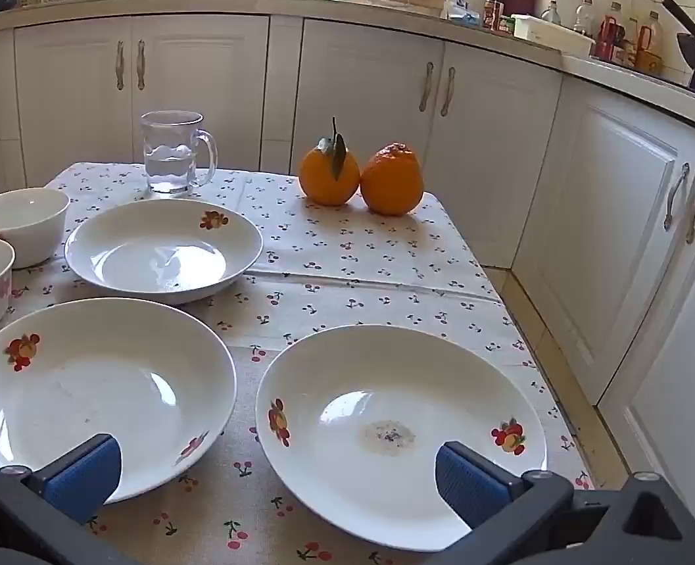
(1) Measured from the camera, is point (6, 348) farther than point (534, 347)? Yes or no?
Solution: no
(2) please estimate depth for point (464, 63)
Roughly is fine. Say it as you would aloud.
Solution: one hundred twenty-four centimetres
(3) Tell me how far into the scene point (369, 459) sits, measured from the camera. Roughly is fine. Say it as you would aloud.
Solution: twenty-eight centimetres
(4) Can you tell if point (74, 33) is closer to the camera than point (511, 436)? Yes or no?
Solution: no
